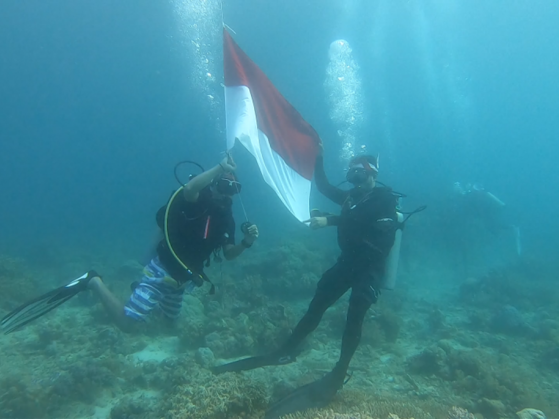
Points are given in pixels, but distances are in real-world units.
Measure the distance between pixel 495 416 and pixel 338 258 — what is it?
367 centimetres

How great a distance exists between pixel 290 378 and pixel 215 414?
8.01ft

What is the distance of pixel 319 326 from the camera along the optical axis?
8.81 m

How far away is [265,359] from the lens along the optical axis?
17.3ft

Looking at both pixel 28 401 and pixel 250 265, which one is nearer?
pixel 28 401

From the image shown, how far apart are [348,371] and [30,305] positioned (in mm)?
6245

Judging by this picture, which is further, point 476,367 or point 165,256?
point 476,367

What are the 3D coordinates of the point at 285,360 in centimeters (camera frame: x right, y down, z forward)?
(11, 254, 531)

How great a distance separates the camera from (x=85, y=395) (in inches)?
229

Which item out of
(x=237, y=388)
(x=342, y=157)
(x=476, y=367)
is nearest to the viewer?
(x=237, y=388)

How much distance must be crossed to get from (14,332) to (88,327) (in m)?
1.71

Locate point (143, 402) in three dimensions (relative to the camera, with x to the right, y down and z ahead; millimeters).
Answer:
(-2243, 3193, 5235)

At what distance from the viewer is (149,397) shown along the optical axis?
5678 mm

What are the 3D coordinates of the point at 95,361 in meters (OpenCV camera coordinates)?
(-3.75, 3.09, 6.47)

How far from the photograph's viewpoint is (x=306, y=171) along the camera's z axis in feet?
22.5

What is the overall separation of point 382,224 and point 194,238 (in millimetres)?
2870

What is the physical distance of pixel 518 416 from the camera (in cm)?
484

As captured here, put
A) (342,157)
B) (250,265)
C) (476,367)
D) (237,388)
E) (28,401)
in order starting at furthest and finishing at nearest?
(342,157) → (250,265) → (476,367) → (28,401) → (237,388)

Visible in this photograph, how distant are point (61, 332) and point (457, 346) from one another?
411 inches

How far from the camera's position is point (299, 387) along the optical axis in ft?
15.8

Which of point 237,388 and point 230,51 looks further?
point 230,51

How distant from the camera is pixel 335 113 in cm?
5539

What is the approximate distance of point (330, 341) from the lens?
829cm
